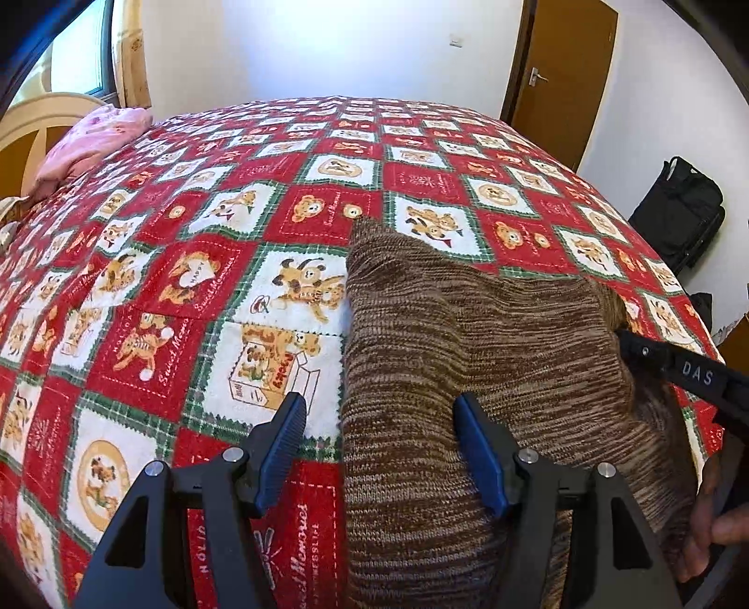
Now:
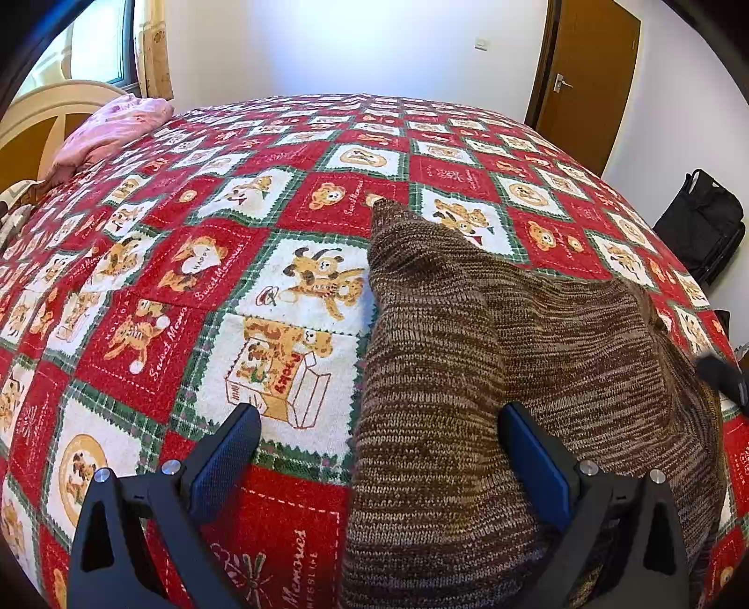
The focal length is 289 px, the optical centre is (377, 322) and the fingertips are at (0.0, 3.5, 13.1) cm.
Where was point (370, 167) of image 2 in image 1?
[346, 178]
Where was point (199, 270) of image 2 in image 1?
[196, 283]
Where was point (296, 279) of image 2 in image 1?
[284, 288]
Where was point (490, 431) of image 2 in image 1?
[448, 410]
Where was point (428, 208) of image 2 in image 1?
[400, 215]
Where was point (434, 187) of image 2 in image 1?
[407, 194]
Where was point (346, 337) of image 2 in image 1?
[331, 337]
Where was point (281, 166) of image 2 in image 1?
[263, 180]
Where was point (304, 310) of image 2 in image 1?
[293, 315]
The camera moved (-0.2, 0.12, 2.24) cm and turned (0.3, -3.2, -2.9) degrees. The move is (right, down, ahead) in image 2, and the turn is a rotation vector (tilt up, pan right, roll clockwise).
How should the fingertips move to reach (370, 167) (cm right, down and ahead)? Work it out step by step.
Match in image 1: (346, 178)
Lens distortion: too large to triangulate
Depth ≈ 26.6 cm
Right of the camera ≈ -0.7 cm
Down from the camera ≈ -15.9 cm
From the fingertips = (right, down, depth) - fingertips = (-0.7, -15.9, 26.6) - (0.0, 3.5, 13.1) = (-0.7, -19.4, 13.5) cm
Between the fingers? no
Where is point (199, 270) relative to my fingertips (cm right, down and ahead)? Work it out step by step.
Match in image 1: (196, 283)
Lens distortion: too large to triangulate
Depth ≈ 16.0 cm
Right of the camera ≈ -11.6 cm
Down from the camera ≈ -3.4 cm
From the fingertips = (right, down, depth) - fingertips = (-11.6, -3.4, 16.0) - (0.0, 3.5, 13.1) = (-11.6, -6.9, 2.9) cm
Between the fingers? no
